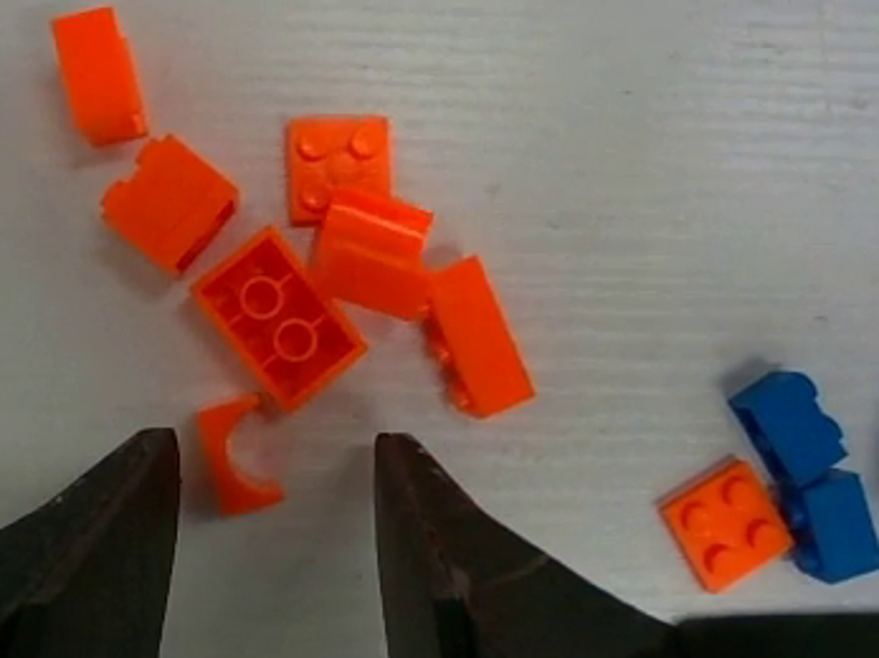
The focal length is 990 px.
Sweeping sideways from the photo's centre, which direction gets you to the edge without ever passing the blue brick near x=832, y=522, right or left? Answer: left
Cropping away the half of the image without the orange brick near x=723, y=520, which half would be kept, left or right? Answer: right
